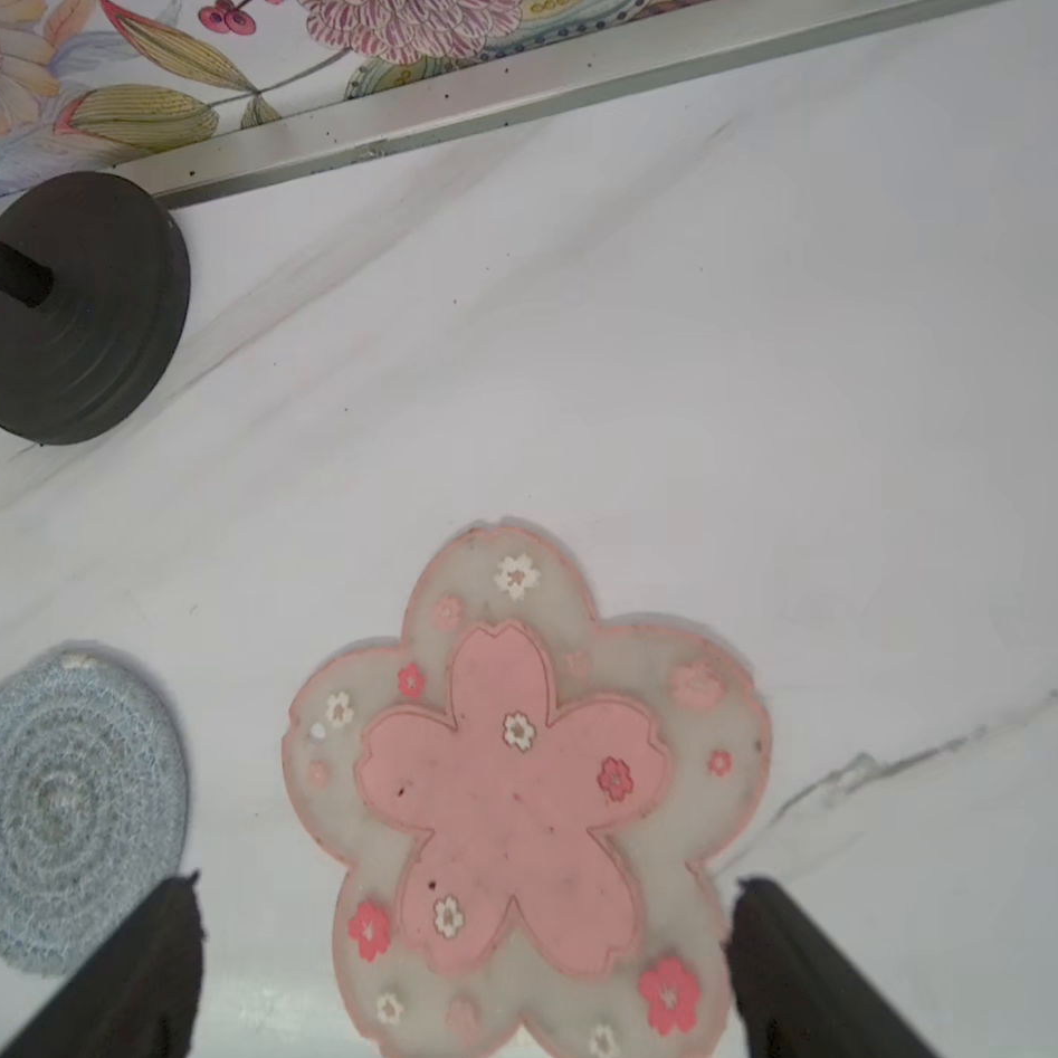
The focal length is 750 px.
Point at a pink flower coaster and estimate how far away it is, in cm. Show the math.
Position in the image: (529, 762)
Endpoints: (284, 769), (729, 841)
Size in the image = √((729 - 284)² + (841 - 769)²) = 451 px
True size ≈ 14.4 cm
Distance = focal length · true size / size in the image = 750 · 14.4 / 451 = 23.9 cm
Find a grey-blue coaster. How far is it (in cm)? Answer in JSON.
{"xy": [67, 799], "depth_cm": 27.6}
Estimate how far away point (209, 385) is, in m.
0.300
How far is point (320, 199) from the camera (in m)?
0.300
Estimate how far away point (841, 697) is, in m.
0.211
